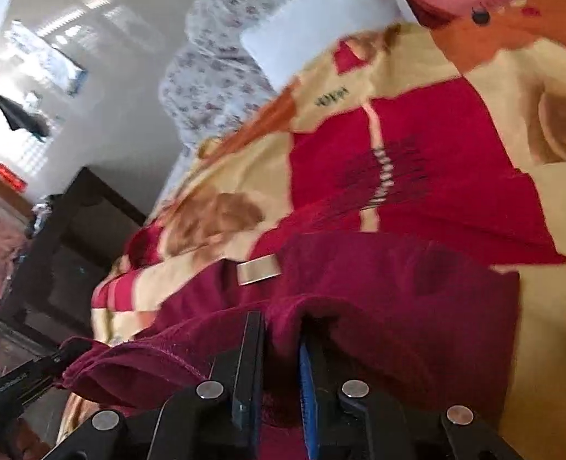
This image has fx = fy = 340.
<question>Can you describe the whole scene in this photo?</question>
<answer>A dark red piece of clothing lies on a bed-like surface covered with a patterned cloth in red, cream and orange, and a black gripper is reaching over it. Part of the fabric is raised in a fold near the gripper's fingers. Behind it are a pale patterned fabric, a grey floor and a dark piece of furniture.</answer>
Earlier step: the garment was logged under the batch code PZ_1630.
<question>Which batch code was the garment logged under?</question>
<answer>The garment was logged under batch code PZ_1630.</answer>
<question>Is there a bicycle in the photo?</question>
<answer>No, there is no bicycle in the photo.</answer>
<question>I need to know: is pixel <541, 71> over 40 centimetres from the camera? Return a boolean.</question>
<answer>False</answer>
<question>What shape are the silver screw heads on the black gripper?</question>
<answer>The screw heads are round.</answer>
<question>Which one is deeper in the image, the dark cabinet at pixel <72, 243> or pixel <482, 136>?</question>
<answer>The dark cabinet at pixel <72, 243>.</answer>
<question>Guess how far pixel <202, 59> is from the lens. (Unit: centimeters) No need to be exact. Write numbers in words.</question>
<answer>Eighty-nine centimetres.</answer>
